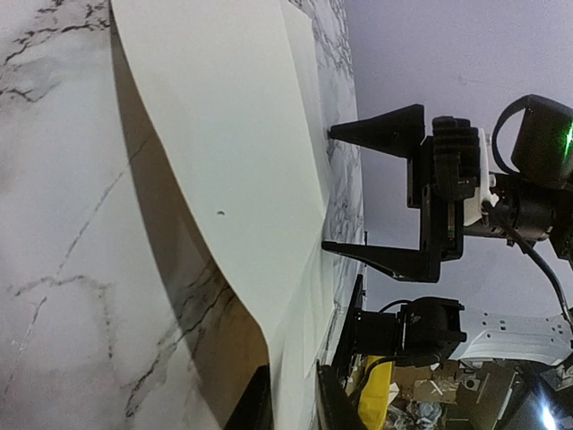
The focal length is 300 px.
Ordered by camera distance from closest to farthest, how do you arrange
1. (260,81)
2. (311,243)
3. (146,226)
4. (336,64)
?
(146,226) < (260,81) < (311,243) < (336,64)

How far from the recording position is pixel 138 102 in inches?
2.52

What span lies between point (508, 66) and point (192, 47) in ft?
1.661

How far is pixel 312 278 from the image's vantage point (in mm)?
206

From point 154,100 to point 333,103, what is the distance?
22.7 cm

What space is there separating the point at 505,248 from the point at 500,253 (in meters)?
0.014

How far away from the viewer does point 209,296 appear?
0.097 m

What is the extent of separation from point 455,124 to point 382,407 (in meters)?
0.642

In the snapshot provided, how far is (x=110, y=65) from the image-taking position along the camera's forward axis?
2.15 inches

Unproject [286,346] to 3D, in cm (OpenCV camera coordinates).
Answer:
(-0.3, 6.8, 15.6)

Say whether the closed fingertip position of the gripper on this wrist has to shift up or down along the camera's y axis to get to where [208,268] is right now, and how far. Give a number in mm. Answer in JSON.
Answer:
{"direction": "up", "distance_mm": 38}

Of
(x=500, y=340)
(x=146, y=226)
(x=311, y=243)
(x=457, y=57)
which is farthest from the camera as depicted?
(x=457, y=57)

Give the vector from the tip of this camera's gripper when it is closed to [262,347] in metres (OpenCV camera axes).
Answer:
(-0.015, 0.007, 0.043)

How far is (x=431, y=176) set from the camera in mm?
222

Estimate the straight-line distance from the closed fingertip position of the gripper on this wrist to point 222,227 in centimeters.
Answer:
5.7

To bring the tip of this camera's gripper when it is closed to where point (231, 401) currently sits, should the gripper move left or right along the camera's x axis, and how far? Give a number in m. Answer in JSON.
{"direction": "left", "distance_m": 0.026}

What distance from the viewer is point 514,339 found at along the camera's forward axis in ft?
1.035

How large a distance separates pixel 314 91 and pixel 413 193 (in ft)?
0.396

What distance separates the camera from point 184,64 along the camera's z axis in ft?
0.254

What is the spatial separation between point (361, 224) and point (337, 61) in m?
0.248

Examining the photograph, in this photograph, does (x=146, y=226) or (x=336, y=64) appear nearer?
(x=146, y=226)

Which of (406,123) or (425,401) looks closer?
(406,123)

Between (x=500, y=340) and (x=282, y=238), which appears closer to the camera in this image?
(x=282, y=238)

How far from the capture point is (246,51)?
110 mm

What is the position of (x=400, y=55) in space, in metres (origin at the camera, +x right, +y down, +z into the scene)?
(0.171, -0.261, 0.407)

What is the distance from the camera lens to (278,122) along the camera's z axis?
146 millimetres

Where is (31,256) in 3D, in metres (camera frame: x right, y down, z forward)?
(-0.048, 0.007, 0.041)
